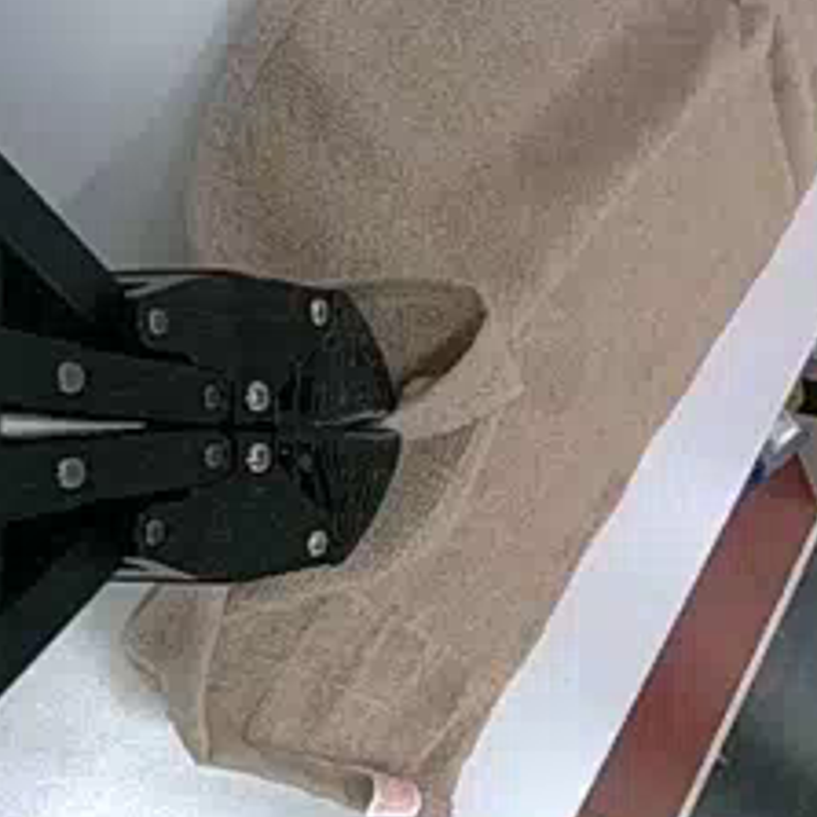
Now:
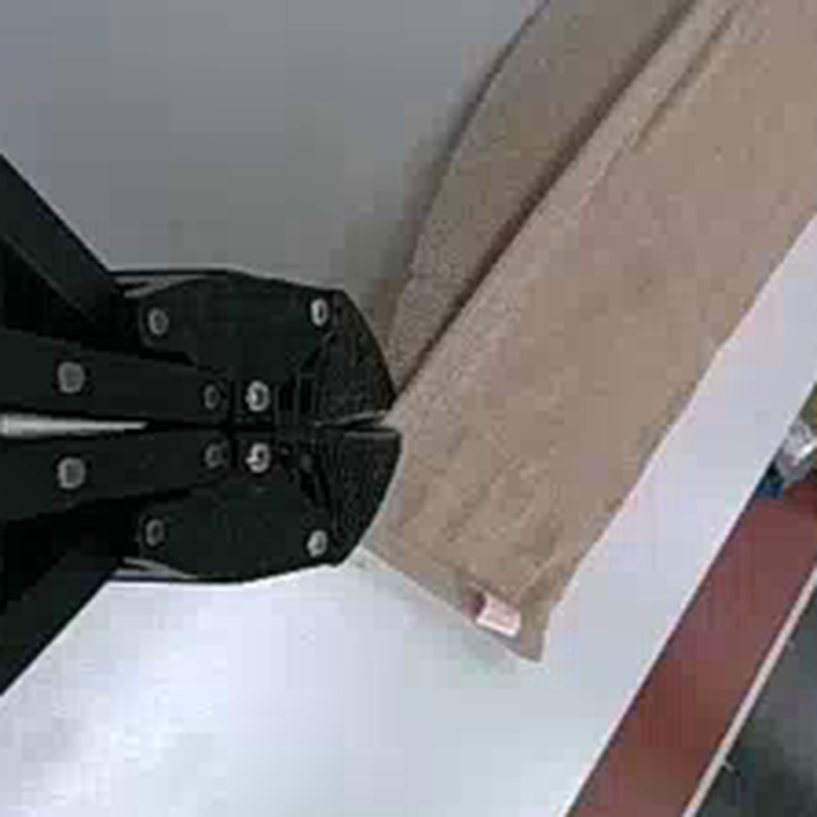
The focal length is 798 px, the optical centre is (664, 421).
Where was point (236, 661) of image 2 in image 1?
[136, 750]
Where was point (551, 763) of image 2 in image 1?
[532, 810]
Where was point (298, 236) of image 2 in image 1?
[178, 236]
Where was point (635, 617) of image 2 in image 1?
[617, 641]
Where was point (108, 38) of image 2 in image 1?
out of view
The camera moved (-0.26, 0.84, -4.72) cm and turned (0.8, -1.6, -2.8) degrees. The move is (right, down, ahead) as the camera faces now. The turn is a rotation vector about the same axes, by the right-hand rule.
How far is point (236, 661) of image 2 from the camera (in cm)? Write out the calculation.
In image 1: (136, 750)
Lens distortion: small
Without the rotation = (136, 750) rotated by (-0.8, 1.6, 2.8) degrees = (149, 732)
Shift in x = 149 − 236 = -87 px
Pixels from centre = 149 − 664 = -515 px
Depth = (focal length × move right − pixels from centre × move ahead) / shift = (798 × (-0.26) − (-515) × (-4.72)) / (-87) = (-207.48 − 2430.8) / (-87) = -2638.28 / (-87) = 30.3 cm
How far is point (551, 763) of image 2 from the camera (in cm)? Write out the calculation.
In image 1: (532, 810)
Lens distortion: small
Without the rotation = (532, 810) rotated by (-0.8, 1.6, 2.8) degrees = (535, 816)
Shift in y = 816 − 763 = 53 px
Pixels from centre = 816 − 421 = 395 px
Depth = (focal length × move down − pixels from centre × move ahead) / shift = (798 × 0.84 − 395 × (-4.72)) / 53 = (670.32 − (-1864.4)) / 53 = 2534.72 / 53 = 47.8 cm
